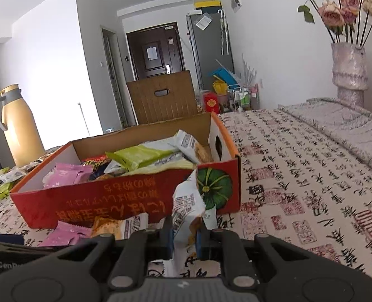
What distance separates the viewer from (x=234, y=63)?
109.19 inches

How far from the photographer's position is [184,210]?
0.116 m

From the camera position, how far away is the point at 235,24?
7.234 ft

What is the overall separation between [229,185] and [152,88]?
1103 mm

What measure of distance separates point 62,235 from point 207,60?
305.7cm

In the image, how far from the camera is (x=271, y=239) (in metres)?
0.079

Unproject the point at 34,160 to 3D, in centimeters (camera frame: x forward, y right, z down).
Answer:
(59.7, -54.0, 2.1)

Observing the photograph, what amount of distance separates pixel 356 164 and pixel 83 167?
45.4 cm

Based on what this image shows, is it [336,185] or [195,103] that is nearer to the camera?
[336,185]

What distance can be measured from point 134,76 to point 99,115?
85.54 inches

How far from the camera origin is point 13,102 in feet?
1.789

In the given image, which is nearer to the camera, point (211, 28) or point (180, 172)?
point (180, 172)

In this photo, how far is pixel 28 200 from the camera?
0.731 feet

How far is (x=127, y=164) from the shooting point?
10.30 inches

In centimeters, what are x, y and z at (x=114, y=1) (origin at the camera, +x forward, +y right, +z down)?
(316.0, -139.0, -302.3)

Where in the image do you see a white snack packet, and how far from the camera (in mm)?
[188,208], 117 mm

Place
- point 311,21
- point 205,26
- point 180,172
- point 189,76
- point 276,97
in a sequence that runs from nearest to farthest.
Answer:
point 180,172 → point 311,21 → point 189,76 → point 276,97 → point 205,26

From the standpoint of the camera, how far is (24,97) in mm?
2522
